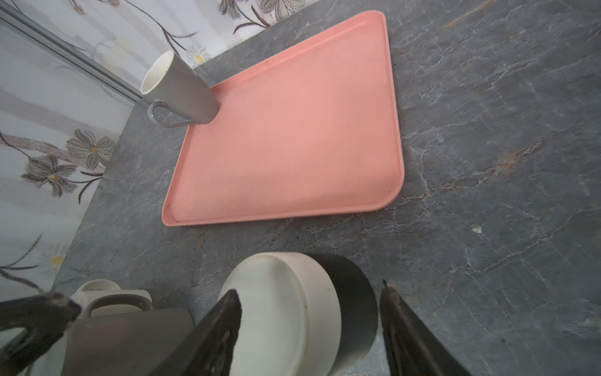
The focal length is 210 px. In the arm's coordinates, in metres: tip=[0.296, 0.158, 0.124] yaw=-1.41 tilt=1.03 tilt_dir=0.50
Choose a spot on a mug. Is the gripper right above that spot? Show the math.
Mug: at (293, 312)
Spot straight below the gripper: (326, 300)
Offset right in the image ≈ -0.014 m
Offset up in the image ≈ -0.005 m
Image right, in the arm's axes = (cos(yaw), sin(yaw)) = (cos(-1.41), sin(-1.41)) = (0.160, -0.987)
Image up, in the arm's axes = (-sin(yaw), cos(yaw)) = (0.987, 0.160)
Move = offset right × image right + offset up × image up = -0.014 × (0.160, -0.987) + (-0.005) × (0.987, 0.160) = (-0.007, 0.013) m
Goal = tip + move = (0.296, 0.158) + (-0.007, 0.013) = (0.289, 0.171) m
Distance to move = √((-0.007)² + 0.013²) = 0.015 m
Lined up (within 0.02 m)? 0.015 < 0.02, so yes
